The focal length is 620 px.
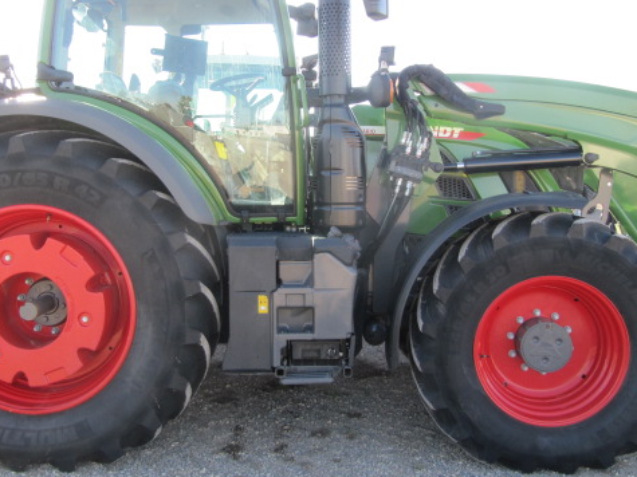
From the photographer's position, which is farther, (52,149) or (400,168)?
(400,168)

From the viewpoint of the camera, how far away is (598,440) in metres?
2.69

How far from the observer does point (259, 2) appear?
9.66 feet

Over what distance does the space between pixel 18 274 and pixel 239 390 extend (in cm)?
140

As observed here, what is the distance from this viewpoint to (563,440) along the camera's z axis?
2695 millimetres

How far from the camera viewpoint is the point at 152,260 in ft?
8.39

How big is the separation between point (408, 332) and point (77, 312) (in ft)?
4.81

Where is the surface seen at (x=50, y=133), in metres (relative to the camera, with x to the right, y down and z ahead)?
(-1.15, -0.45, 2.62)

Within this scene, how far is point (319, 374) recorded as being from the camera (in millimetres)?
2766

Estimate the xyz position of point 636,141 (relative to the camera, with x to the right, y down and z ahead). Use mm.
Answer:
(1582, -486, 3143)

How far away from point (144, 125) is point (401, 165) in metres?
1.25

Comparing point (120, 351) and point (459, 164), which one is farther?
point (459, 164)

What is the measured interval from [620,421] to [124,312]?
2.17m

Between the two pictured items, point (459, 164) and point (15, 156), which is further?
point (459, 164)

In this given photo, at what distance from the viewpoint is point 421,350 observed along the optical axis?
2.70 metres

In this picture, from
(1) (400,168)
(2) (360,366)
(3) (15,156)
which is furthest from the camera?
(2) (360,366)

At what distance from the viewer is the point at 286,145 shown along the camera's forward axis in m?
2.99

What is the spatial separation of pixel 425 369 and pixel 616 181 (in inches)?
57.2

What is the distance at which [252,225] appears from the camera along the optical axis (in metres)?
2.98

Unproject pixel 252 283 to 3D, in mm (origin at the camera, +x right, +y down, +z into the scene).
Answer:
(-287, 195, 2709)

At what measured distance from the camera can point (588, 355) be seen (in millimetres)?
2857

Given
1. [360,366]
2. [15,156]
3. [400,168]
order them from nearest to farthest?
[15,156] < [400,168] < [360,366]

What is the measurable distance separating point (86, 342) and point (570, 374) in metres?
2.14
